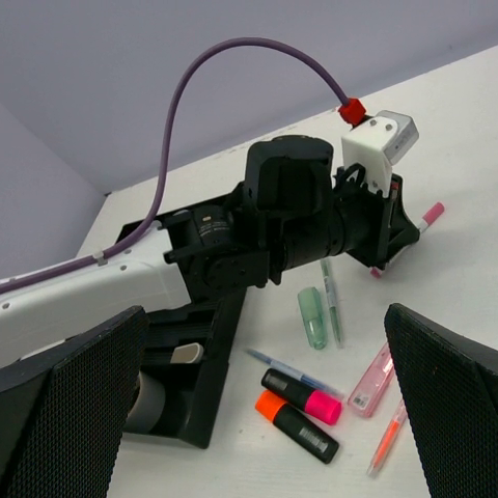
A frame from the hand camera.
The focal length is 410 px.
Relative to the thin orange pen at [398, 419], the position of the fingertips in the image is higher.
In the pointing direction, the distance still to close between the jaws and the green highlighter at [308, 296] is 21.0 cm.
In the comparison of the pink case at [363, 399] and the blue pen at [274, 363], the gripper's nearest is the pink case.
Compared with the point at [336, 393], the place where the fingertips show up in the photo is higher.
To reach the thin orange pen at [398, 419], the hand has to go right.
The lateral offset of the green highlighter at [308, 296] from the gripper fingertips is 5.0 cm right.
